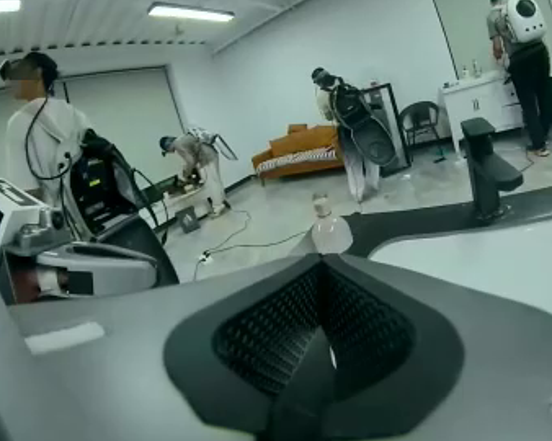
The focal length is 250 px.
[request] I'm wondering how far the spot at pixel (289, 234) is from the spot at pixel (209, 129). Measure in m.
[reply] 3.05 metres or so.
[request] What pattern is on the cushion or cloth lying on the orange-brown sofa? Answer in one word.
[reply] Striped
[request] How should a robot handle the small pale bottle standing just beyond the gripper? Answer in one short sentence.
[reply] Grip it gently around its body and keep it upright so it doesn't tip or spill.
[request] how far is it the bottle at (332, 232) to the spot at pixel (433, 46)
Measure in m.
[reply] Straight line: 3.23 metres.
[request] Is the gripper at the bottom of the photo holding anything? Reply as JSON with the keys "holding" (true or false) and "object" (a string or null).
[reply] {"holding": false, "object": null}
